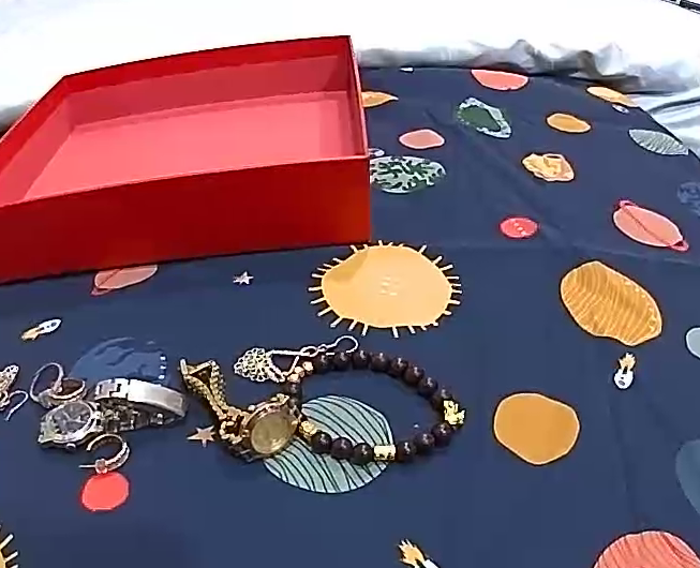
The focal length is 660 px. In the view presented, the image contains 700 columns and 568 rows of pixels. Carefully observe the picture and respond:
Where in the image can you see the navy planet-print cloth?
(551, 443)

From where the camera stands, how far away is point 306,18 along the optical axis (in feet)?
2.032

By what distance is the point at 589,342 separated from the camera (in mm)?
282

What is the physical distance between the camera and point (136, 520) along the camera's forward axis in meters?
0.219

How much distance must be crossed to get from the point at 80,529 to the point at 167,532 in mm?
35

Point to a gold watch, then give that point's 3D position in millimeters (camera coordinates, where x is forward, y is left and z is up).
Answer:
(251, 416), at (234, 36, -47)

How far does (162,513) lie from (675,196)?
0.356 metres

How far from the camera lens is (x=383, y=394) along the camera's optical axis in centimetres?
26.3

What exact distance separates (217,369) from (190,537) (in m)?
0.075

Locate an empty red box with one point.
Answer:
(176,164)

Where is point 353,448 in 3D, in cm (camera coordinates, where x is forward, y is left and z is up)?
(23.5, -0.1, -5.9)

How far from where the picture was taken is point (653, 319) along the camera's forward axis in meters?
0.294

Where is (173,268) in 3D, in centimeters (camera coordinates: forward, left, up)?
(34.1, 9.2, 1.0)

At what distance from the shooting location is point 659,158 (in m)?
0.440

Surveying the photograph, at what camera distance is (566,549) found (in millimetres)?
201

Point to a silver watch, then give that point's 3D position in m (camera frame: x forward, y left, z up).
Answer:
(106, 410), at (0.253, 0.099, -0.049)

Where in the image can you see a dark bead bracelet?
[390, 410]

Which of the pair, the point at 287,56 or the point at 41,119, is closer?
the point at 41,119

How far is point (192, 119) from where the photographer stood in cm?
50.5

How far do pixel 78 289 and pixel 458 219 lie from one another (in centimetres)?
20.8

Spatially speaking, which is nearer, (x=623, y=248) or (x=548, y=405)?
(x=548, y=405)

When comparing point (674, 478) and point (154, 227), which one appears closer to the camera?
point (674, 478)
